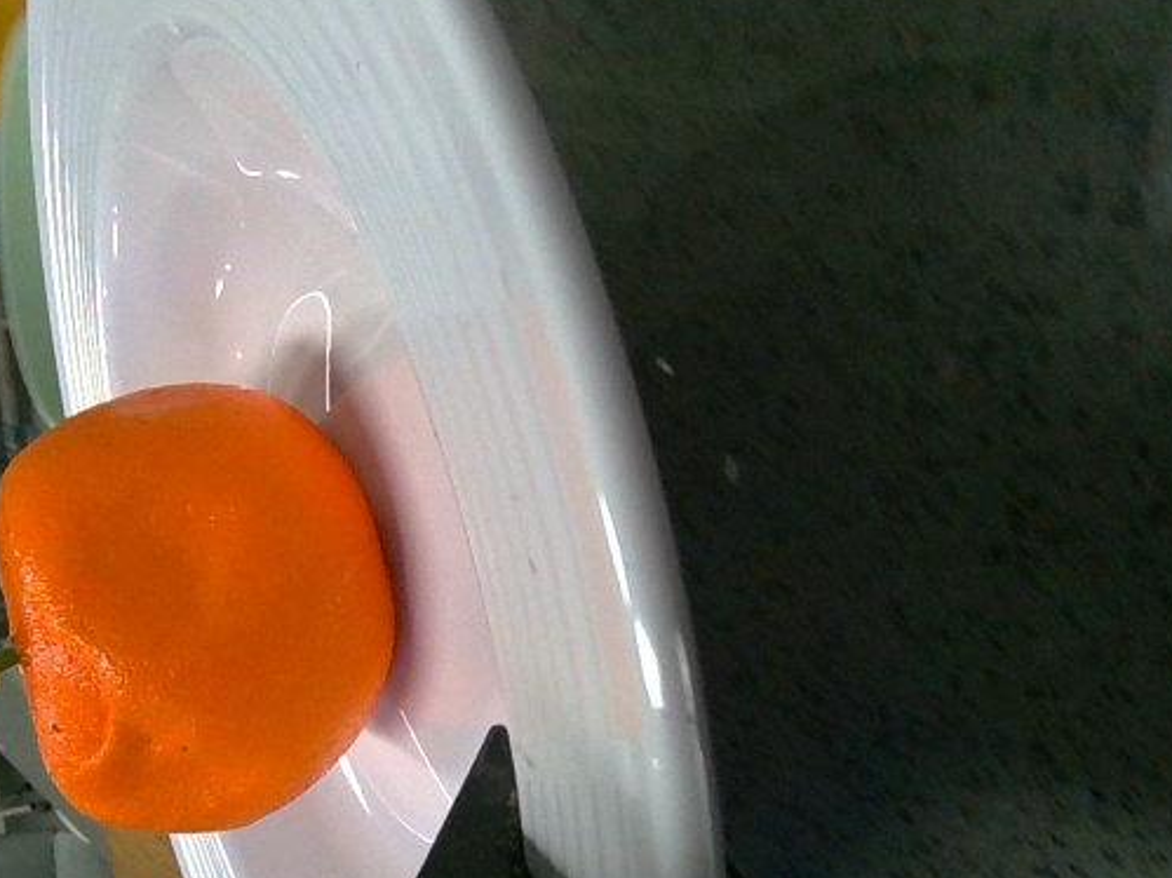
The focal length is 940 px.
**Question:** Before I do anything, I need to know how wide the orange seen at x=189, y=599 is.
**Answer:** 5.5cm

